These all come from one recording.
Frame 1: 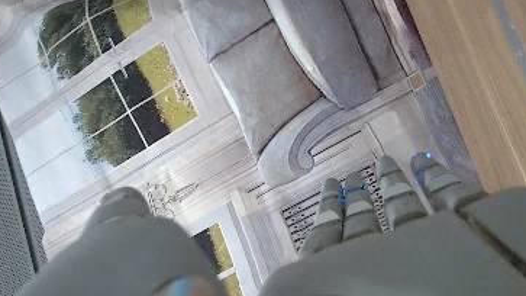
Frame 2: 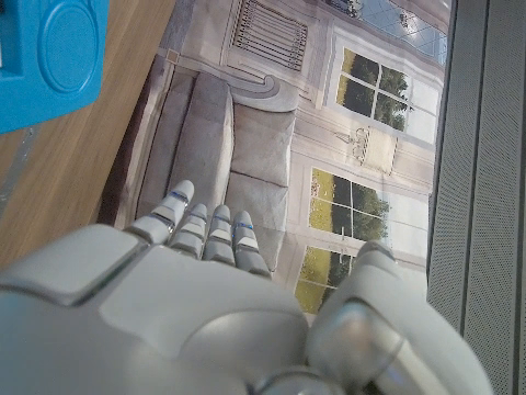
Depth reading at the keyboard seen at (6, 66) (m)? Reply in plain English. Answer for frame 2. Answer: Somewhere near 0.147 m.
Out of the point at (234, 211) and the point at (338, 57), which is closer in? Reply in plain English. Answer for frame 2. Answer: Pretty sure it's the point at (234, 211).
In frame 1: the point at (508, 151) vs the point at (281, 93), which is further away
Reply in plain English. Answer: The point at (281, 93), it's more distant.
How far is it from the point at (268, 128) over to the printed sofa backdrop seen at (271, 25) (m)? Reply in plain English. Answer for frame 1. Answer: Straight line: 0.174 m.
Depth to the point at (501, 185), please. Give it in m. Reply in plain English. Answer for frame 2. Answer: Roughly 1.062 m from the viewpoint.
